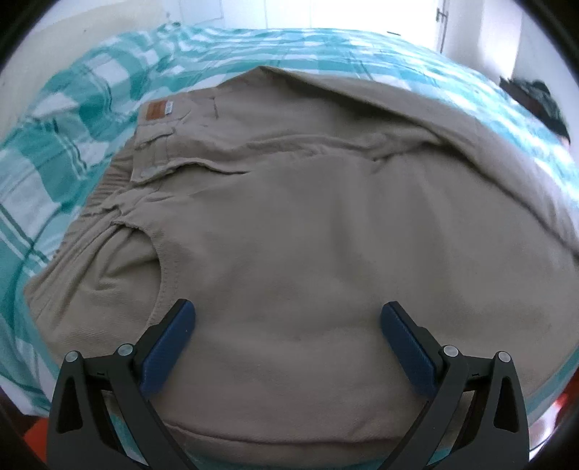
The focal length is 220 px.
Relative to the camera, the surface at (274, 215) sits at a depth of 12.8 cm.
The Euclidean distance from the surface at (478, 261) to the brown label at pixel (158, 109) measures 35.9 cm.
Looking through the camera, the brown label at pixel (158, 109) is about 21.5 cm away.
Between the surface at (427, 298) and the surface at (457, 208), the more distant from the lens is the surface at (457, 208).
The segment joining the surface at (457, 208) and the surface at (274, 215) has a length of 13.7 cm.
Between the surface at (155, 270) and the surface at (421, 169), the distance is 21.2 cm.
